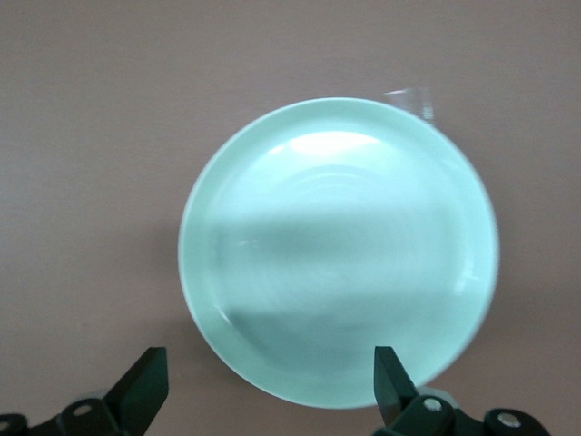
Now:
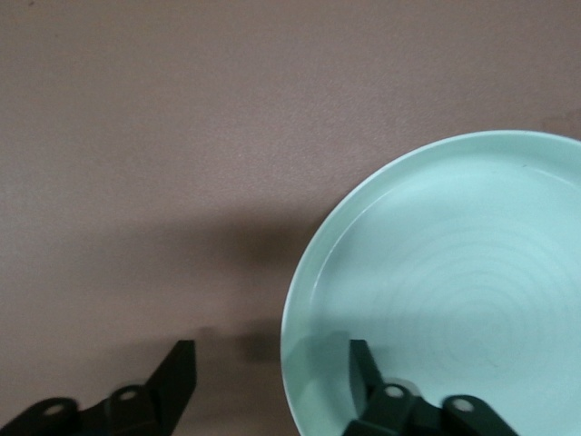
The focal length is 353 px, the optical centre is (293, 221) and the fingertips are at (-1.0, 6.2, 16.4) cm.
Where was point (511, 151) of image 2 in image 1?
[344, 113]
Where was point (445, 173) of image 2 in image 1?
[299, 131]
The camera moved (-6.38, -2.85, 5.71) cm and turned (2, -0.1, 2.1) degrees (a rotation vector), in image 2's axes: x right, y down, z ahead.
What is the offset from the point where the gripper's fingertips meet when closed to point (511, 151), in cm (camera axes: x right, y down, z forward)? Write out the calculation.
In image 1: (344, 113)
Lens distortion: small
With the camera's turn undone = (344, 113) rotated by (-2, 0.1, -2.1) degrees = (340, 125)
Disparity in x = 340 - 511 = -171 px
Pixels from centre = 340 - 293 = 47 px
Depth = (focal length * move right - pixels from centre * move ahead) / disparity = (353 * (-6.38) - 47 * 5.71) / (-171) = (-2252.14 - 268.37) / (-171) = -2520.51 / (-171) = 14.7 cm
Right of the camera = (x - centre x) * depth / focal length = (511 - 293) * 14.7 / 353 = 9.1 cm
Down from the camera = (y - centre y) * depth / focal length = (151 - 221) * 14.7 / 353 = -2.9 cm
From the fingertips = (right, down, depth) - fingertips = (9.1, -2.9, 14.7) - (-1.0, 6.2, 16.4) = (10.1, -9.1, -1.7) cm
Is that point where the fingertips would close? no
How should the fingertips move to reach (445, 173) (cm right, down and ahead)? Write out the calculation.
In image 1: (299, 131)
Lens distortion: small
With the camera's turn undone = (299, 131) rotated by (-2, 0.1, -2.1) degrees = (297, 144)
Disparity in x = 297 - 445 = -148 px
Pixels from centre = 297 - 293 = 4 px
Depth = (focal length * move right - pixels from centre * move ahead) / disparity = (353 * (-6.38) - 4 * 5.71) / (-148) = (-2252.14 - 22.84) / (-148) = -2274.98 / (-148) = 15.4 cm
Right of the camera = (x - centre x) * depth / focal length = (445 - 293) * 15.4 / 353 = 6.6 cm
Down from the camera = (y - centre y) * depth / focal length = (173 - 221) * 15.4 / 353 = -2.1 cm
From the fingertips = (right, down, depth) - fingertips = (6.6, -2.1, 15.4) - (-1.0, 6.2, 16.4) = (7.6, -8.3, -1.0) cm
Is that point where the fingertips would close? no
